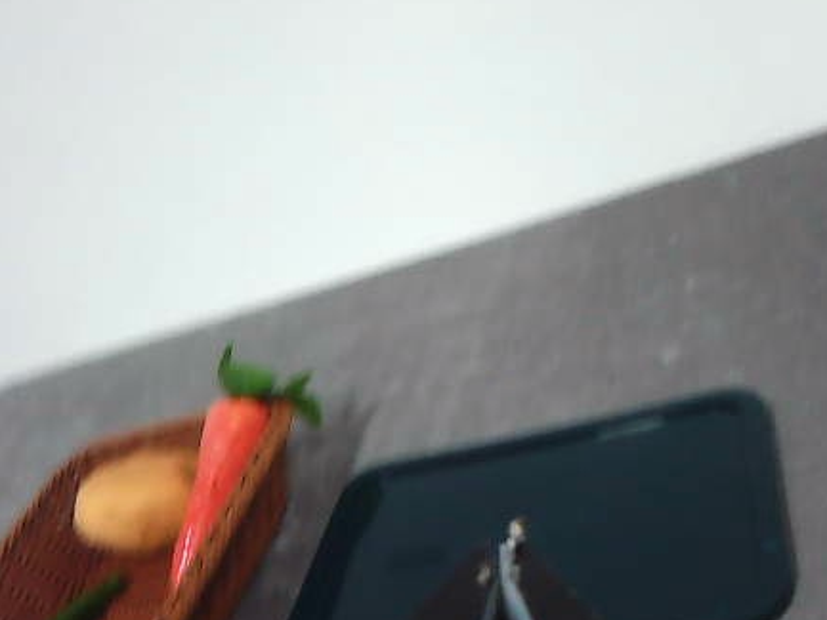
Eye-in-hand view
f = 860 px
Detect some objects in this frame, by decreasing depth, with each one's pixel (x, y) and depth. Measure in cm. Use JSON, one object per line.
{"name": "red carrot", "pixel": [233, 426], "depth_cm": 52.6}
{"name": "yellow potato", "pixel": [134, 504], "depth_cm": 52.5}

